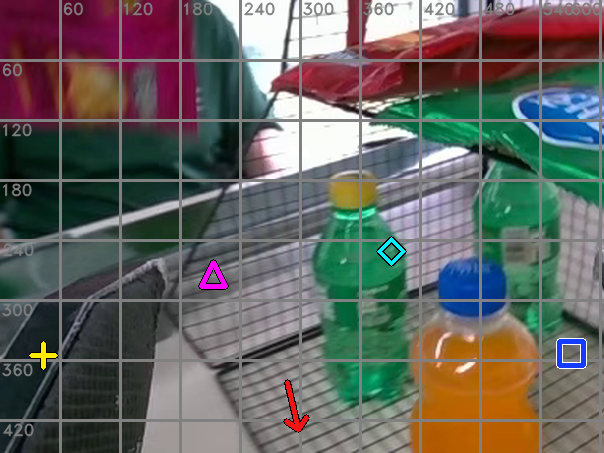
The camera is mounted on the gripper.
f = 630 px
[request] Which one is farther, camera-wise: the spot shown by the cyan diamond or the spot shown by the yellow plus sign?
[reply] the spot shown by the cyan diamond
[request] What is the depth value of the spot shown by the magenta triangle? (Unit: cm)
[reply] around 55.3 centimetres
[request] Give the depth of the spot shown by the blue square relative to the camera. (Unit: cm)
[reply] around 43.1 centimetres
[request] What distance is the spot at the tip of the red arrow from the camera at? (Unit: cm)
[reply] around 40.7 centimetres
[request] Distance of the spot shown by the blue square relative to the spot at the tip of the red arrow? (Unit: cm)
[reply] around 19.9 centimetres
